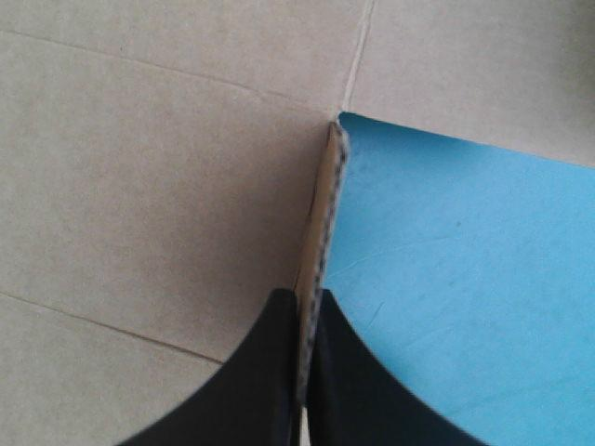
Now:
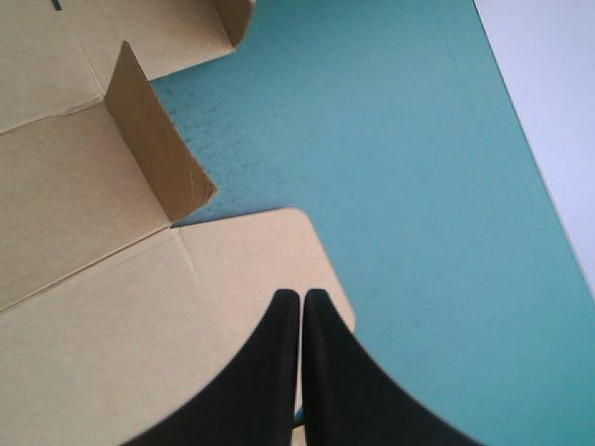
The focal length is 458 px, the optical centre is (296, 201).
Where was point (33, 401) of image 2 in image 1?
[71, 337]
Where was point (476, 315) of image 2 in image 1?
out of view
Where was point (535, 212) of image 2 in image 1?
out of view
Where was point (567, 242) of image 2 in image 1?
out of view
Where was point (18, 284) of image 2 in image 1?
[25, 180]
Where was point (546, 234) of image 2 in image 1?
out of view
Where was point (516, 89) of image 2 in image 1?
out of view
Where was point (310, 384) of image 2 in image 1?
on the gripper
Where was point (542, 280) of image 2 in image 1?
out of view
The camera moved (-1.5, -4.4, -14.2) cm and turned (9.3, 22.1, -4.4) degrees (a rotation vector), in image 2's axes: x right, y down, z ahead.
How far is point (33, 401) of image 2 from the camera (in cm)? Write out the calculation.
In image 1: (71, 337)
Lens distortion: small
Without the rotation = (71, 337) rotated by (-9.3, -22.1, 4.4) degrees = (-273, 458)
Disparity in x = -273 - 33 = -306 px
Pixels from centre = -273 - 296 = -569 px
Depth = (focal length * move right - pixels from centre * move ahead) / disparity = (458 * (-1.5) - (-569) * (-14.2)) / (-306) = (-687 - 8079.8) / (-306) = -8766.8 / (-306) = 28.6 cm
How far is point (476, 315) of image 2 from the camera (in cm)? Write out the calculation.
In image 1: out of view, so can't triangulate
Estimated depth ~ 44.4 cm
